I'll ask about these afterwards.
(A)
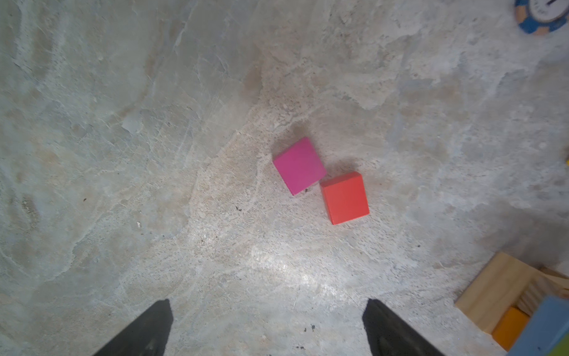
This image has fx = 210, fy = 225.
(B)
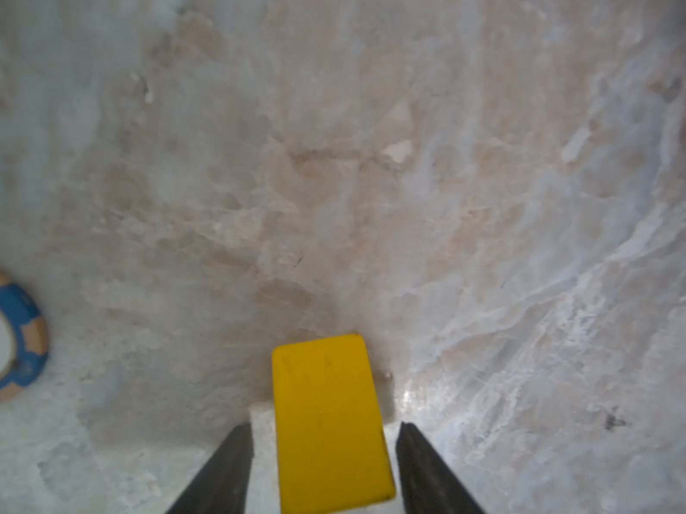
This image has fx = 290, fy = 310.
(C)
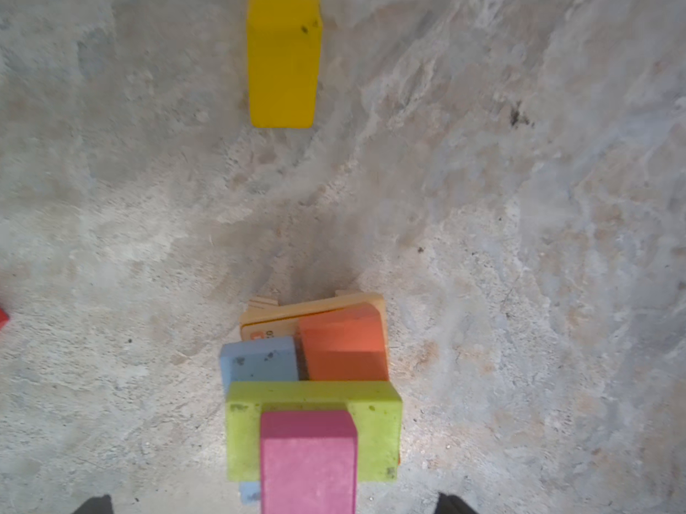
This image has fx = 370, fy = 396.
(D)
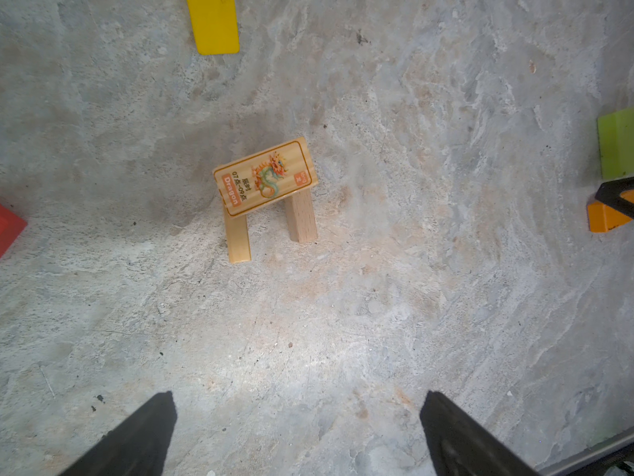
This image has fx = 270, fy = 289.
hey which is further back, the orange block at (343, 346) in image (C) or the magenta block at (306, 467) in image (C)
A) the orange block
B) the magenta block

A) the orange block

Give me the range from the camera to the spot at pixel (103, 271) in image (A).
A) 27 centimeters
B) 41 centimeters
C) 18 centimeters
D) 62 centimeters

C) 18 centimeters

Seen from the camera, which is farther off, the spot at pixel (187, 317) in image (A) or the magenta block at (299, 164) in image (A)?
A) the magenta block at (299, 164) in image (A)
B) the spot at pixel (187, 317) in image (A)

B) the spot at pixel (187, 317) in image (A)

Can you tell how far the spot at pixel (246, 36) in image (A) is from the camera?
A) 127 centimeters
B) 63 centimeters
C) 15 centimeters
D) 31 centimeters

C) 15 centimeters

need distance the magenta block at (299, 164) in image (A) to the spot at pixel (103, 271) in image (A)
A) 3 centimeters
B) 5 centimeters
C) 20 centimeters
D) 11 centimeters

C) 20 centimeters

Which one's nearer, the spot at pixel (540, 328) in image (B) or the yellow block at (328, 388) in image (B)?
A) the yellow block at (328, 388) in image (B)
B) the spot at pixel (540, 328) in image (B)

A) the yellow block at (328, 388) in image (B)

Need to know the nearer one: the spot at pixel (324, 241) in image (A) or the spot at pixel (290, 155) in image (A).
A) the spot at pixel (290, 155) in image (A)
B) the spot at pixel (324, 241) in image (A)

A) the spot at pixel (290, 155) in image (A)

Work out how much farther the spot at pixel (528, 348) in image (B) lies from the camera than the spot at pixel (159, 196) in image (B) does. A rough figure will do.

3 centimeters

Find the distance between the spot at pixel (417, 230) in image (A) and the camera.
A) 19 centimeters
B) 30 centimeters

A) 19 centimeters

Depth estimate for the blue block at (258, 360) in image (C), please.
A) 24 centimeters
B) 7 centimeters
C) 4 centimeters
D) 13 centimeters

D) 13 centimeters

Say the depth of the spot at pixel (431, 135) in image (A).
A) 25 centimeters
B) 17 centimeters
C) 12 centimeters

B) 17 centimeters

